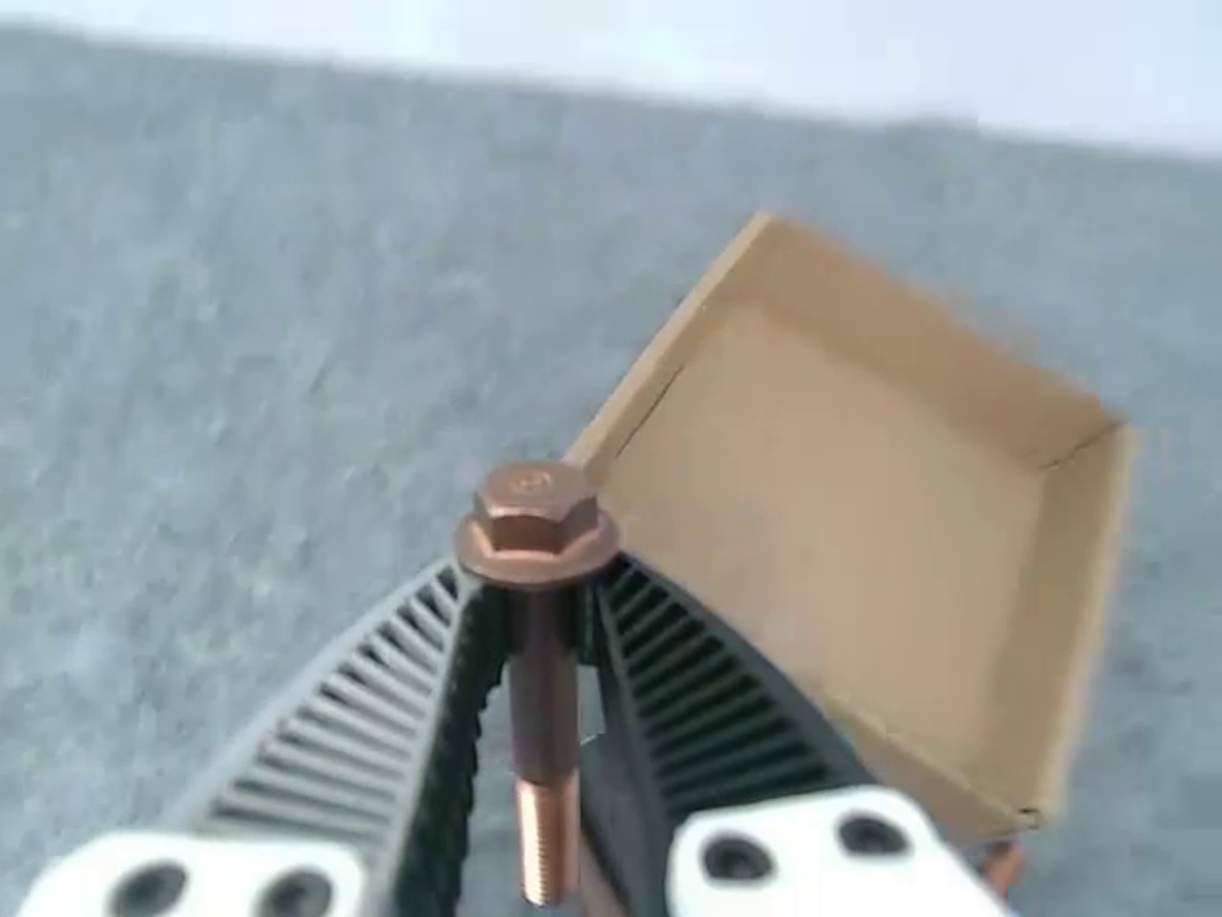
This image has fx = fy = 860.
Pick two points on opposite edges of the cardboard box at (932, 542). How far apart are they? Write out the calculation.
Physical span ≈ 15.9 cm
Edge pixels: (667, 325), (1088, 670)
Span in pixels = √((1088 - 667)² + (670 - 325)²) = 544 px
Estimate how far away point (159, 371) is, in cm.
27.9
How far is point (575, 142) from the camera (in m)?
0.382
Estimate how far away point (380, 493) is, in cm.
27.1
